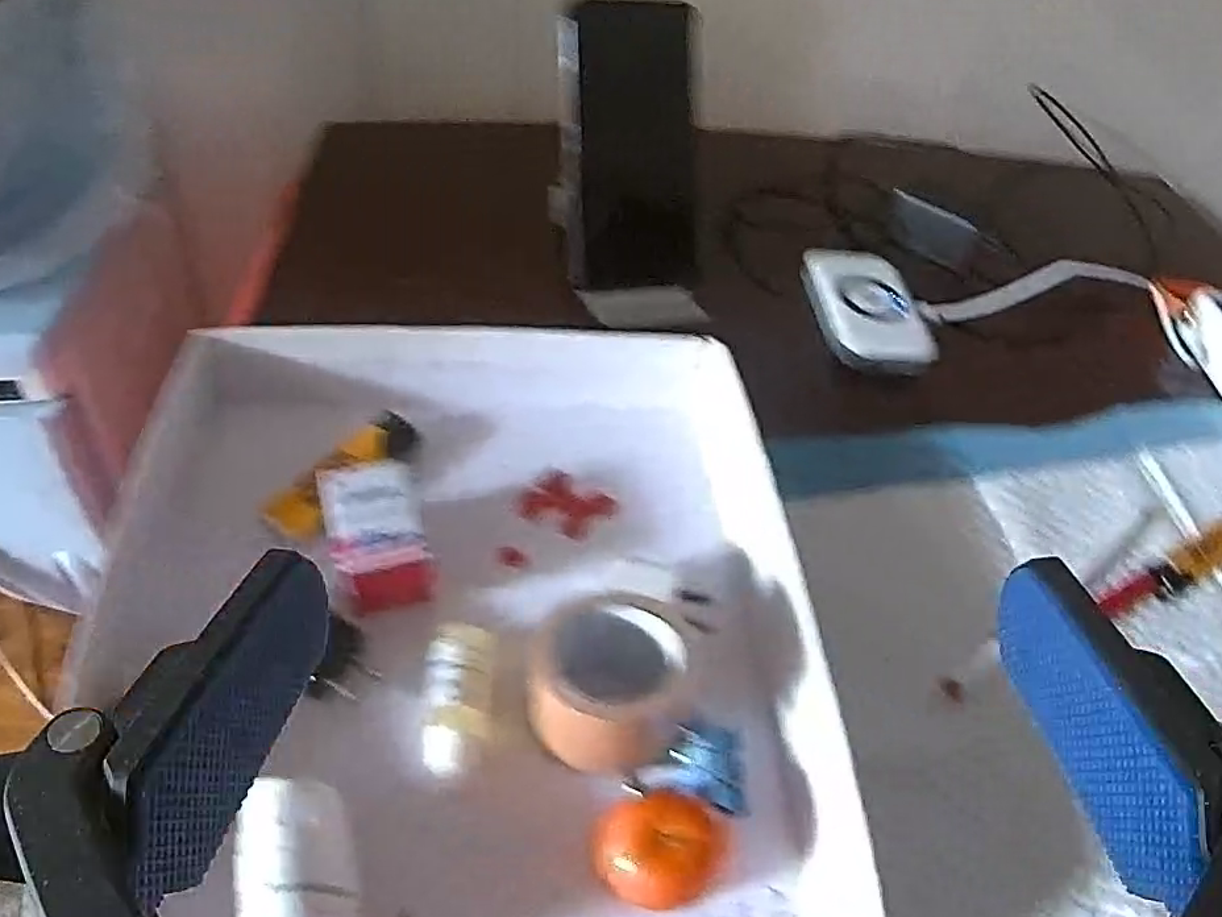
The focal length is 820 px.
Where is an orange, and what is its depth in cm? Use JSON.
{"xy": [656, 846], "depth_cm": 20.6}
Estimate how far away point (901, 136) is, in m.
0.73
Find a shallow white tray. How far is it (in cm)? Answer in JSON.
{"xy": [673, 356], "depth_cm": 37.9}
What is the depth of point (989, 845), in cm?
23.8
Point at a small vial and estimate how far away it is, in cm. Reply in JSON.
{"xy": [458, 679], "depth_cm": 25.2}
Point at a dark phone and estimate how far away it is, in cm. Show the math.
Position in the image: (630, 165)
Opposite edges: (562, 144), (694, 144)
Apparent size = 694 - 562 = 132 px
Real size: about 7.3 cm
Depth = focal length * real size / apparent size = 820 * 7.3 / 132 = 45.3 cm
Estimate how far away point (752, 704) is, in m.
0.28
